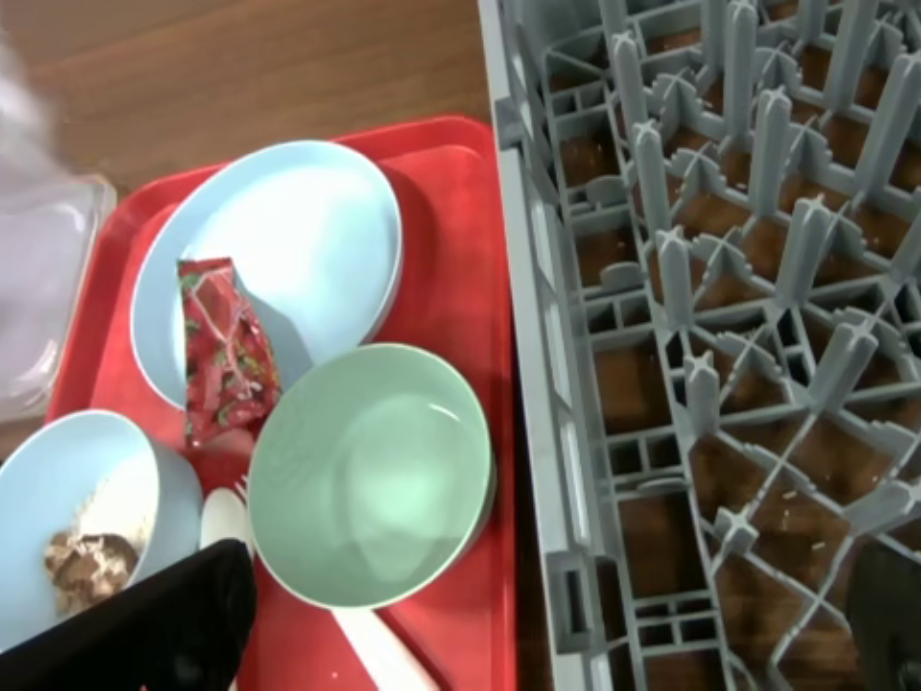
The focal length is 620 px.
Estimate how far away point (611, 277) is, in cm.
30.9
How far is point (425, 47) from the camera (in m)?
0.44
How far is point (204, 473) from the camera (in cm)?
35.1
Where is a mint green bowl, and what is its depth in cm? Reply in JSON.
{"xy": [369, 471], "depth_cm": 32.4}
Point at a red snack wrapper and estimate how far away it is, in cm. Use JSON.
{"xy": [223, 356], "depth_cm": 34.3}
